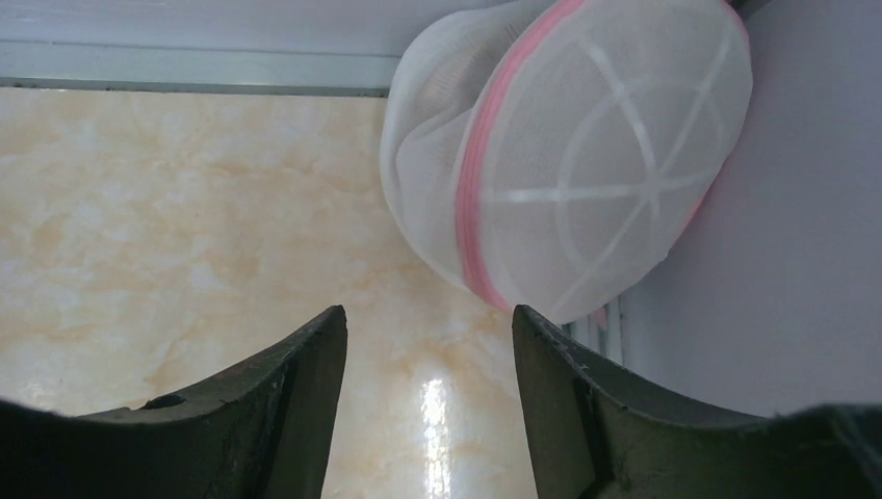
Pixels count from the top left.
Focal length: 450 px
Q: Compared with the jaws, is the laundry bag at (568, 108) on the left or the right? Answer in a sentence.
A: To grasp the laundry bag, the jaws have to slide right.
